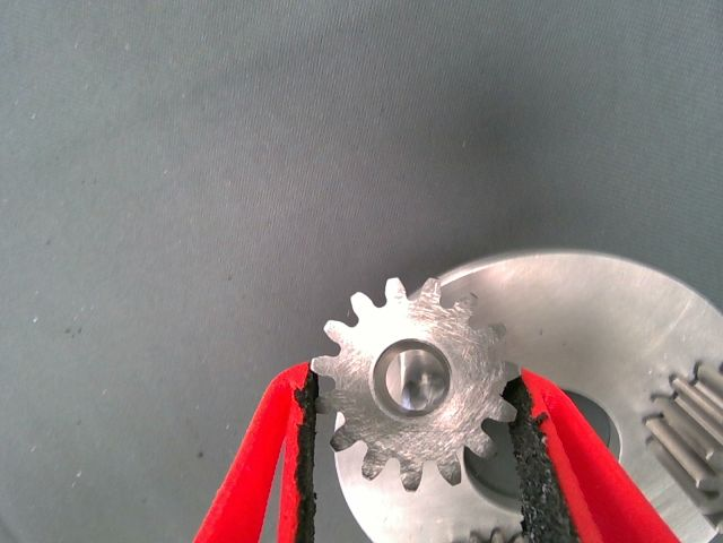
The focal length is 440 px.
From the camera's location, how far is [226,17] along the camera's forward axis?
0.378 ft

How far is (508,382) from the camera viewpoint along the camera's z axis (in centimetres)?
9.0

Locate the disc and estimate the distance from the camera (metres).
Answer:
(586, 318), 0.127 metres

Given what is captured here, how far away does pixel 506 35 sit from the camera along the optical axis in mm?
113

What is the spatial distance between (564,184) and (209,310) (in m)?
0.113

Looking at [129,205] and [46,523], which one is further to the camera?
[46,523]

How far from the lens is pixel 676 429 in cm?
12.5

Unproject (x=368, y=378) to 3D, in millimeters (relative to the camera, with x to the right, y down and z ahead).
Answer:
(0, 20, 85)

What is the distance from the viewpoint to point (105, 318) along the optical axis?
144 millimetres

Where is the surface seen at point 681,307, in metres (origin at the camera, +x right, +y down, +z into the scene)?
(0.089, 0.009, 0.124)

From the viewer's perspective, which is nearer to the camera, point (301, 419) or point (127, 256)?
point (301, 419)

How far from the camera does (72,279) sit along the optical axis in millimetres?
140

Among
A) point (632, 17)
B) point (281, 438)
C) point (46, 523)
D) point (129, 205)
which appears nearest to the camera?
point (281, 438)

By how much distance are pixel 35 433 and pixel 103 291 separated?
67 millimetres

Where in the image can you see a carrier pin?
(416, 379)

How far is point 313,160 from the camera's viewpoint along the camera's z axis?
0.410 feet

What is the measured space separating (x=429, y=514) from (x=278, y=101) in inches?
5.60

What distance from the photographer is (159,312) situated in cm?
14.2

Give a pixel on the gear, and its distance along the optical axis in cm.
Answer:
(452,425), 8.4 cm
